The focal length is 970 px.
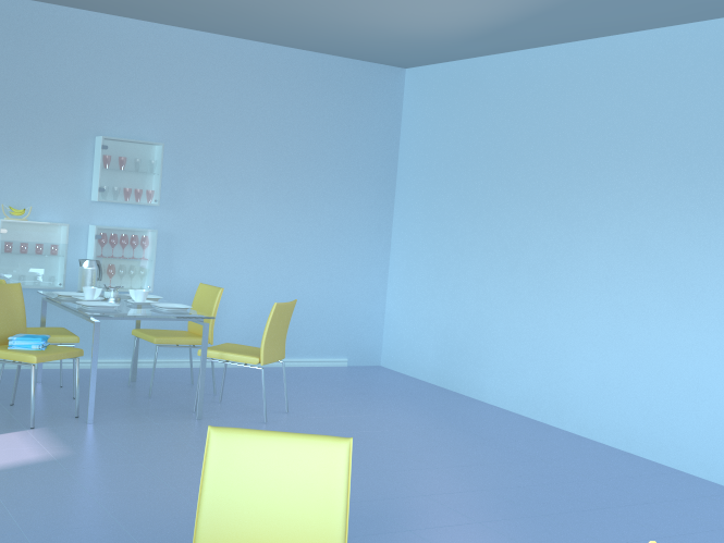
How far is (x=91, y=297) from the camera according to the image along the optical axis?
574cm

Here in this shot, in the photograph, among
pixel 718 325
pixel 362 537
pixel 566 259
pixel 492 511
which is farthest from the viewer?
pixel 566 259

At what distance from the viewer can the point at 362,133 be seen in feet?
25.8

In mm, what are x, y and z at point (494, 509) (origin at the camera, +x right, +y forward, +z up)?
(580, 4250, -1041)

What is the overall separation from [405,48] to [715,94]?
8.15ft

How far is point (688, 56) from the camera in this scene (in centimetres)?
555

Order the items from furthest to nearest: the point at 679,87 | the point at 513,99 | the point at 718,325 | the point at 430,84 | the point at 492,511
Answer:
the point at 430,84, the point at 513,99, the point at 679,87, the point at 718,325, the point at 492,511

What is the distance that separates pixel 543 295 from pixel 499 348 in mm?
596

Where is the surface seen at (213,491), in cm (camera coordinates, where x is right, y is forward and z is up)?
(-34, 223, -51)

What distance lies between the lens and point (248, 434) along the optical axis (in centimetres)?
228

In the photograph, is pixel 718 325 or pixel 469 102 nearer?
pixel 718 325

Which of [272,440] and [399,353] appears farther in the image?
[399,353]

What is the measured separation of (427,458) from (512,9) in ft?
8.54

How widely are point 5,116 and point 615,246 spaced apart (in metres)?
4.04

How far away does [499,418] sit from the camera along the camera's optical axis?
6.33 metres

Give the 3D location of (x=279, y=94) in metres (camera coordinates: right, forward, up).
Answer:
(-0.64, 7.44, 1.37)

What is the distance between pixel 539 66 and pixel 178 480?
3.89 meters

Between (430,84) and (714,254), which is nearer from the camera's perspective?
(714,254)

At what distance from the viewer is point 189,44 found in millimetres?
7023

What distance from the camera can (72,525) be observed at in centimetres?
356

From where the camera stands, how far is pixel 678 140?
18.1ft

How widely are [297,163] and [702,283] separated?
3.44 metres

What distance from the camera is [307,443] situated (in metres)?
2.28
